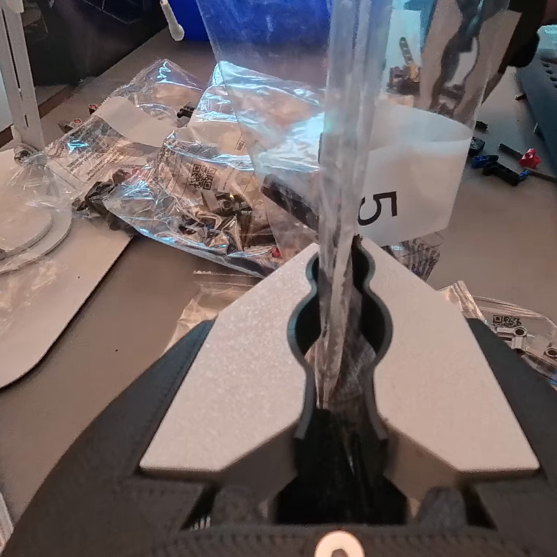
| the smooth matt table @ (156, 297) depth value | 0.27 meters |
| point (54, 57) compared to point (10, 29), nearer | point (10, 29) |
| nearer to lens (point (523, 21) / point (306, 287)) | point (306, 287) |
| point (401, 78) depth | 0.13 meters |
